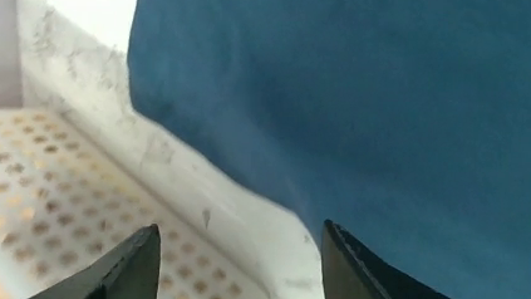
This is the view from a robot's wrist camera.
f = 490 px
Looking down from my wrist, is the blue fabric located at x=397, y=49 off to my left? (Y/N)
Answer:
N.
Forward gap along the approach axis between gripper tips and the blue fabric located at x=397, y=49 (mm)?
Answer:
Approximately 52 mm.
